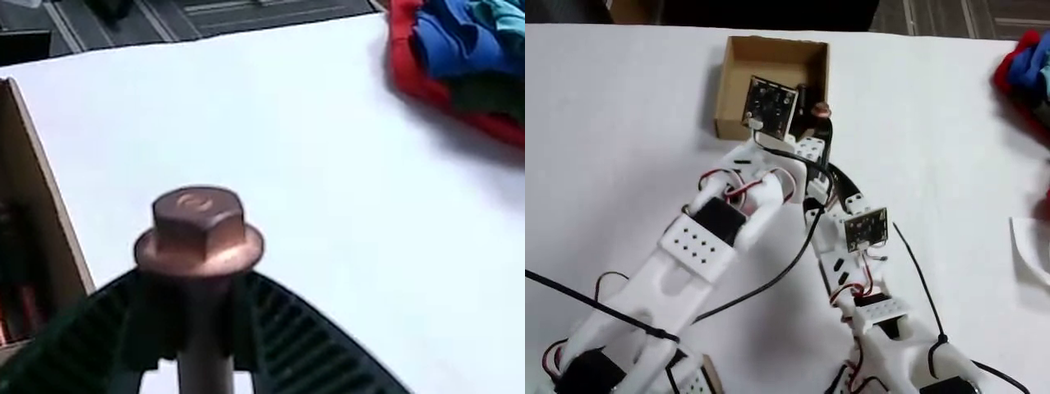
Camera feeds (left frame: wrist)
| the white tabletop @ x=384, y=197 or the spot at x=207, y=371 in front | spot at x=207, y=371 |
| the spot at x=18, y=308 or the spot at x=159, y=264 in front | spot at x=159, y=264 |
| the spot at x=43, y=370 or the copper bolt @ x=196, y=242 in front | spot at x=43, y=370 |
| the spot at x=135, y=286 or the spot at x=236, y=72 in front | spot at x=135, y=286 |
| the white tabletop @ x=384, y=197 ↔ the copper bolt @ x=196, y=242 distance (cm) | 33 |
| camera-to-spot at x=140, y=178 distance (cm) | 41 |
